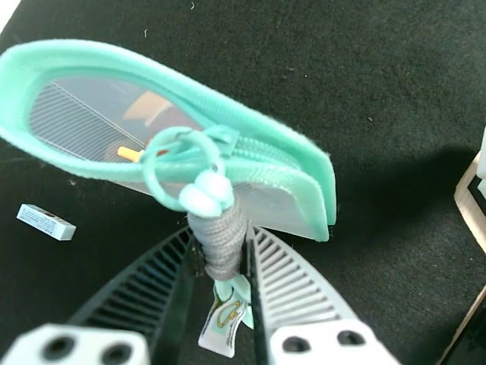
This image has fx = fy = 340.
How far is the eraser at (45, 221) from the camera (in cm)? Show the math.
Actual size: about 2.0 cm
Opposite edges: (41, 230), (50, 213)
Size in the image = sqrt((50 - 41)^2 + (230 - 213)^2) = 19 px
Distance from the camera = focal length * actual size / size in the image = 340 * 2.0 / 19 = 35.8 cm
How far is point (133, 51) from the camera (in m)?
0.35
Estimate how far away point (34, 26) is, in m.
0.38
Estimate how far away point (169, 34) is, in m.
0.34
